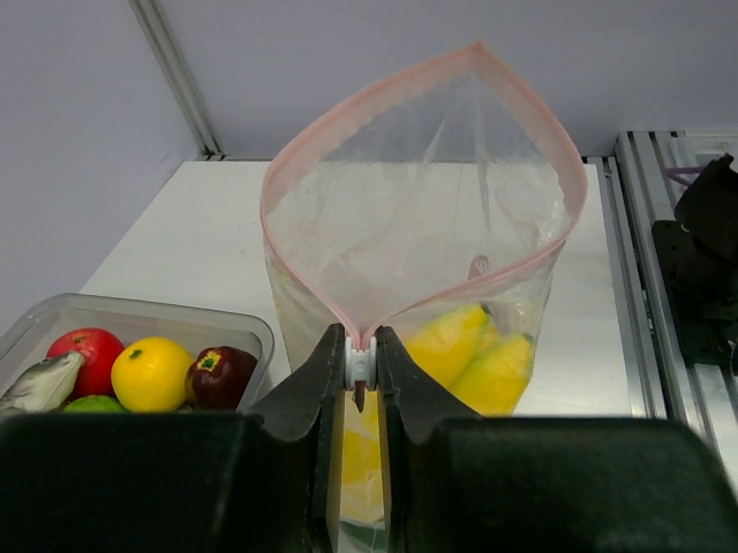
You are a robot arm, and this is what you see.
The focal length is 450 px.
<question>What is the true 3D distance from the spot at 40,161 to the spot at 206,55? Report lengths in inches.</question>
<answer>Looks like 12.7 inches.</answer>
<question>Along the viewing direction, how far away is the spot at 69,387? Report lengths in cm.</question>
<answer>Somewhere near 42.9 centimetres.</answer>
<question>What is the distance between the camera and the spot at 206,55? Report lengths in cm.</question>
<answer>It's roughly 74.8 centimetres from the lens.</answer>
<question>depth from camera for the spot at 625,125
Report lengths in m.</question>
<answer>Looks like 0.686 metres.</answer>
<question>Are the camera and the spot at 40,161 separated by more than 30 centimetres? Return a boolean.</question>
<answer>true</answer>
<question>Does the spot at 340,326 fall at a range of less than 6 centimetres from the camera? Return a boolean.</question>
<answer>false</answer>
